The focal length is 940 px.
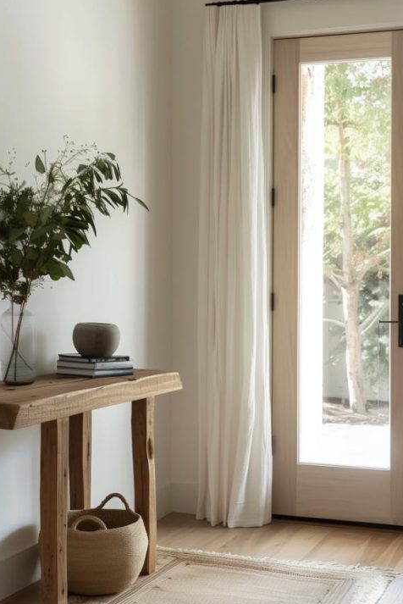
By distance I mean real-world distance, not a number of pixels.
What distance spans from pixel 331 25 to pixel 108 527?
252cm

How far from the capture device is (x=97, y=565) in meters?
3.35

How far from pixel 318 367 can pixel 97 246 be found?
1.28 m

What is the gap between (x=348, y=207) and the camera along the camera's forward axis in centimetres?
451

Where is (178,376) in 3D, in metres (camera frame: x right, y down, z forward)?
(-0.10, 0.31, 3.88)

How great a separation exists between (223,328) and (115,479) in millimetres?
887

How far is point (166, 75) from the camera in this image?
4717 millimetres

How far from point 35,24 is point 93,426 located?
1.66 m

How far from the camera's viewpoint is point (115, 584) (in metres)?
3.40

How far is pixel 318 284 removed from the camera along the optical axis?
458 cm

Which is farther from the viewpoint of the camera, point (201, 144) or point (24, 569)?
point (201, 144)

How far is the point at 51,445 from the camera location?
10.2ft

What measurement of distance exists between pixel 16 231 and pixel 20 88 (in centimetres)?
63

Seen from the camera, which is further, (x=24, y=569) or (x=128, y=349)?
(x=128, y=349)

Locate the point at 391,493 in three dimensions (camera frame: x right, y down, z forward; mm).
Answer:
(894, 900, 4446)

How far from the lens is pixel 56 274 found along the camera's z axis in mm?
3212

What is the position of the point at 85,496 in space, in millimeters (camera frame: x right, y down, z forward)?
(-456, 768, 3727)

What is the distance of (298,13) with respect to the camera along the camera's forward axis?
4.50 metres

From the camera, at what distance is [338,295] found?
454 centimetres

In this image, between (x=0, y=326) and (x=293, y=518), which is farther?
(x=293, y=518)

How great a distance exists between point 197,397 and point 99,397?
154 centimetres
